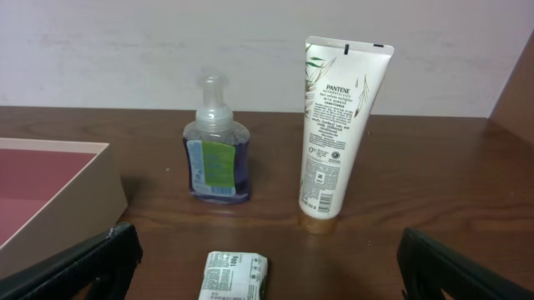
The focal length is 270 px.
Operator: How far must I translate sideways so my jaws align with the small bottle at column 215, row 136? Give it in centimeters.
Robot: left: 5.6 cm
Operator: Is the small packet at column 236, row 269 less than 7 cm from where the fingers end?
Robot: no
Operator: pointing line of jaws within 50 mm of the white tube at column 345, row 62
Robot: no
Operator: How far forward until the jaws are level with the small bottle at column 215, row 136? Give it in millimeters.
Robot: 208 mm
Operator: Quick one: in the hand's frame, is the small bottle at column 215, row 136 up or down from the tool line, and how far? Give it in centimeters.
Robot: down: 4.1 cm
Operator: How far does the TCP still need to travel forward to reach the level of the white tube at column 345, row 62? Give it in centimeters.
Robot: 16.5 cm
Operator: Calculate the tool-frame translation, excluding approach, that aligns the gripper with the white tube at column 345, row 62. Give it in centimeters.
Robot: right: 6.7 cm, up: 4.3 cm
